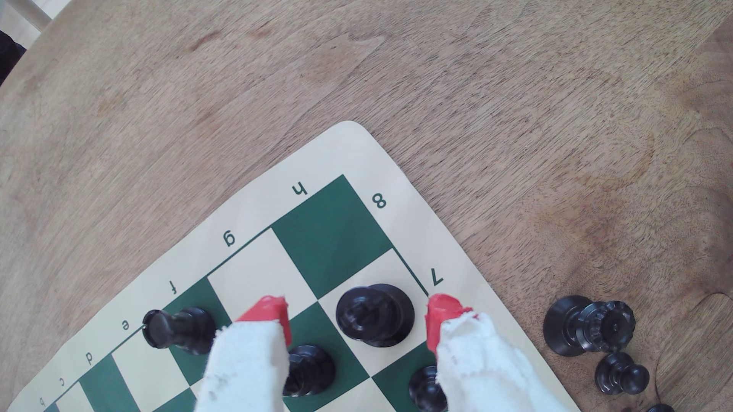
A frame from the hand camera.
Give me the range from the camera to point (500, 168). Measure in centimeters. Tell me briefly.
The camera sees point (500, 168) at a depth of 19.3 cm.

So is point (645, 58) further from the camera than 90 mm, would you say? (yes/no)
Yes.

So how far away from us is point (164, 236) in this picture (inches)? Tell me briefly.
In camera coordinates, point (164, 236) has a depth of 8.0 in.

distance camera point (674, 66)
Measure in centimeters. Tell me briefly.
The camera is separated from point (674, 66) by 19.5 cm.

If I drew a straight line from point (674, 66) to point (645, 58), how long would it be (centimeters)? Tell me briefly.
The segment joining point (674, 66) and point (645, 58) has a length of 2.0 cm.

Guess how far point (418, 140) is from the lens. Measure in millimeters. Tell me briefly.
In this image, the depth of point (418, 140) is roughly 200 mm.

